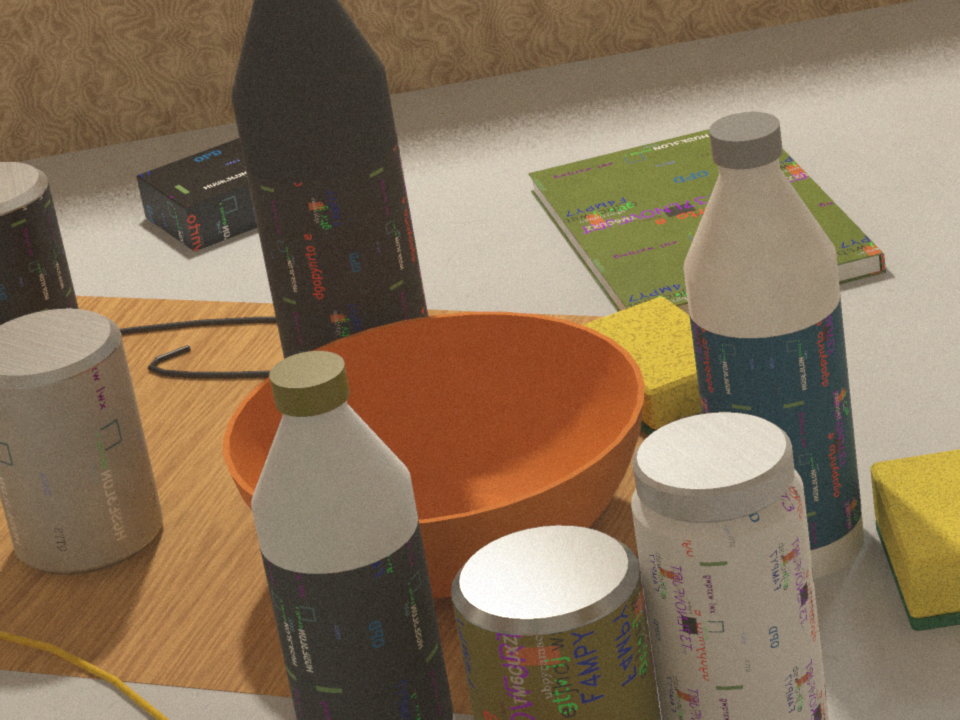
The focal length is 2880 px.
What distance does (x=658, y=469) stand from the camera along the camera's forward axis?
109.4cm

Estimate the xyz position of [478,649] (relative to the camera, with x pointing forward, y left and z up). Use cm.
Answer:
(110.8, 0.1, -11.1)

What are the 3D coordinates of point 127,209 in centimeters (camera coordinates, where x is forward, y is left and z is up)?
(176.1, 21.5, 9.2)

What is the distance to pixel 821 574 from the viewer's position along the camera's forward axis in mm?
1288

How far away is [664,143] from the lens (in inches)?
66.89

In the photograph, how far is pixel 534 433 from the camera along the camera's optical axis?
4.577 ft

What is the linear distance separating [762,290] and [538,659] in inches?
8.42

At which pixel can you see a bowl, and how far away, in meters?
(479, 424), 1.408 meters

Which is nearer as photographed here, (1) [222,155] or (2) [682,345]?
(2) [682,345]

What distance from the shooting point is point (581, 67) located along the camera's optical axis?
1855 millimetres

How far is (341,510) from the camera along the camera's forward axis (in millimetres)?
1132

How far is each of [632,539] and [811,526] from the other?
3.91 inches

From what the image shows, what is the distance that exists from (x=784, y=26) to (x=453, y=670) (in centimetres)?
72.6

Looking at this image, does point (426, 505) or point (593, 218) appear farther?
point (593, 218)

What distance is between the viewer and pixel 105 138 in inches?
72.97

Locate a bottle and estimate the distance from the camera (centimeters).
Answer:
(776,326), 122.8 centimeters

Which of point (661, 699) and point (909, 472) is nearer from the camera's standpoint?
point (661, 699)

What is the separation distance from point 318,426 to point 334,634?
0.285 feet

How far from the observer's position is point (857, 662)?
1226mm
